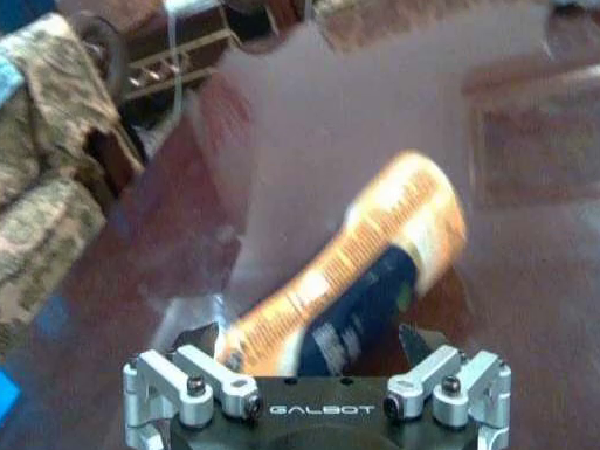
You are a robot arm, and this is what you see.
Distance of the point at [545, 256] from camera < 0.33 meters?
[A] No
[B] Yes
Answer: [B]
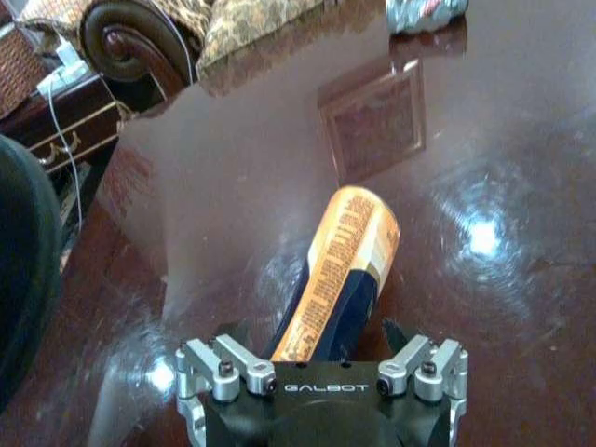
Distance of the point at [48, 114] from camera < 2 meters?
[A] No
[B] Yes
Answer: [B]
